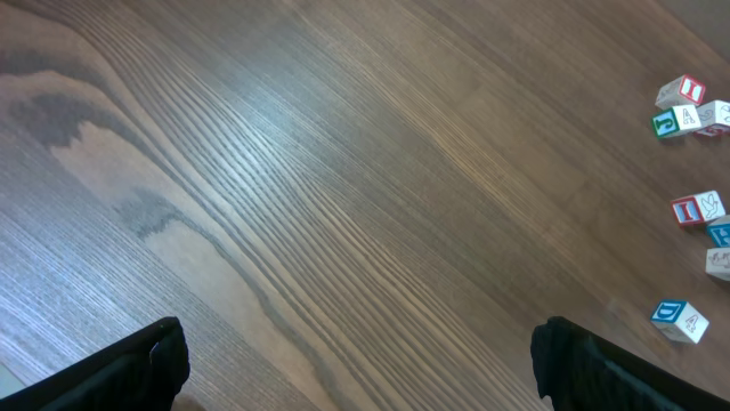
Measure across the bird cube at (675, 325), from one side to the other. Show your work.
Physical size: about 4.0 cm
Edges: (666, 336), (692, 307)
Size in pixels = sqrt((692 - 666)^2 + (336 - 307)^2) = 39 px
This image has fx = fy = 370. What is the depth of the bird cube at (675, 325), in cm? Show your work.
Distance = focal length * physical size / size in pixels = 370 * 4.0 / 39 = 37.9 cm
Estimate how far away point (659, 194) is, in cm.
42.9
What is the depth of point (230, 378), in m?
0.33
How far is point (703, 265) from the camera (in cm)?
41.8
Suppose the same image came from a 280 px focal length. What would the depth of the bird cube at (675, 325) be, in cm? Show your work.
Distance = focal length * physical size / size in pixels = 280 * 4.0 / 39 = 28.7 cm
